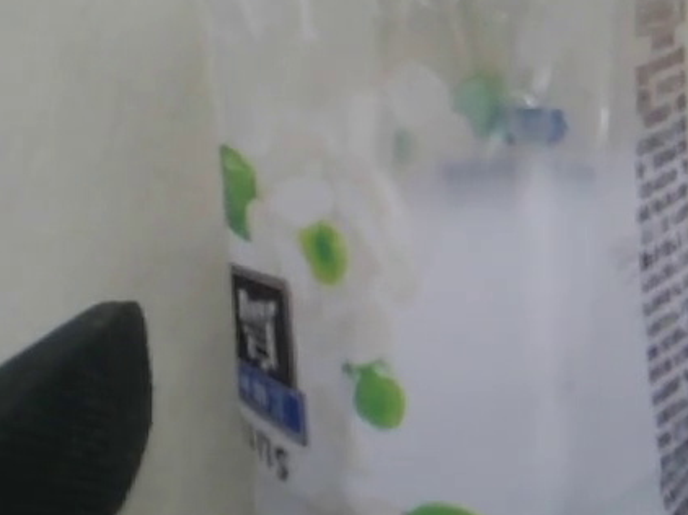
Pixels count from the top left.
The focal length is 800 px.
I'd like to know the vertical offset, gripper frame, from my fingers' line to the bottle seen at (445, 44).
(A) up 2.1 inches (B) down 2.1 inches
A
